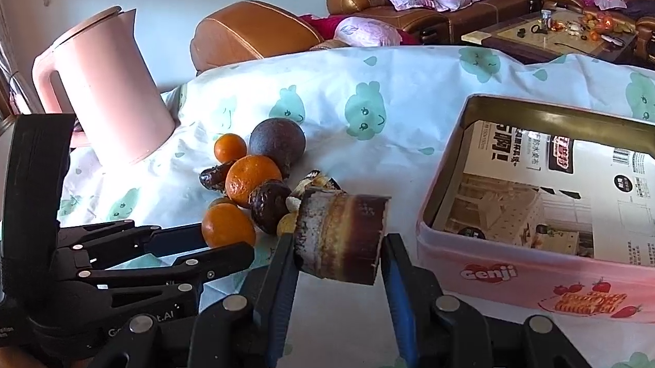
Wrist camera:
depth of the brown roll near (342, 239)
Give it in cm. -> 10.6 centimetres
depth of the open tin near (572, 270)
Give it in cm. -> 11.1 centimetres
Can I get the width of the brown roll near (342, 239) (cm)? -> 3.1 centimetres
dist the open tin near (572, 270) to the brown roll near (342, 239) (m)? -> 0.110 metres
